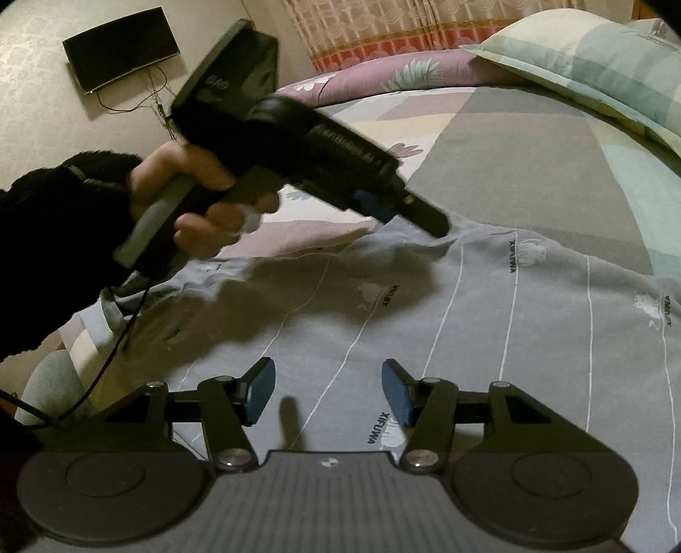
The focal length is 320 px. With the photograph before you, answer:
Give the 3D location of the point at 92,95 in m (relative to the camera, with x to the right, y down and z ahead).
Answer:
(-1.391, -1.161, 1.194)

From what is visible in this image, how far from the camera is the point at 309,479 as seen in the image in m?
0.051

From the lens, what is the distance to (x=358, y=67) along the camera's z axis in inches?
33.26

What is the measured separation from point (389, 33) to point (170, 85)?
63.86 inches

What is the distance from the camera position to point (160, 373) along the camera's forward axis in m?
0.231

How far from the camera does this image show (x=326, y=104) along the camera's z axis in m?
0.922

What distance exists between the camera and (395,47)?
6.043 ft

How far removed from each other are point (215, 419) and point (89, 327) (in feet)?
1.381

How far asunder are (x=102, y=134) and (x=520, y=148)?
2.013 metres

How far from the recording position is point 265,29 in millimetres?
2029

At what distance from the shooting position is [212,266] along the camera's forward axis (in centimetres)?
32.4

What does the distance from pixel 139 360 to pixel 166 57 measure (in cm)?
214.1

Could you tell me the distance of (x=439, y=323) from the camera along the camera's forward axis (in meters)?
0.178

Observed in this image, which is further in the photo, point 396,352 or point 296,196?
point 296,196

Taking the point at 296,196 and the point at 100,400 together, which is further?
the point at 296,196

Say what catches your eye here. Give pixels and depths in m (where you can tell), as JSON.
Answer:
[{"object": "checked pillow", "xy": [596, 64]}, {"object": "curtain", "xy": [404, 30], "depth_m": 1.699}, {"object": "grey garment", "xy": [489, 306], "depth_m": 0.172}]

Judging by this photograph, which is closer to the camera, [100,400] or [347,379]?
[347,379]

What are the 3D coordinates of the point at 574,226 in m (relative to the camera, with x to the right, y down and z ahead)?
(0.195, -0.054, 0.194)
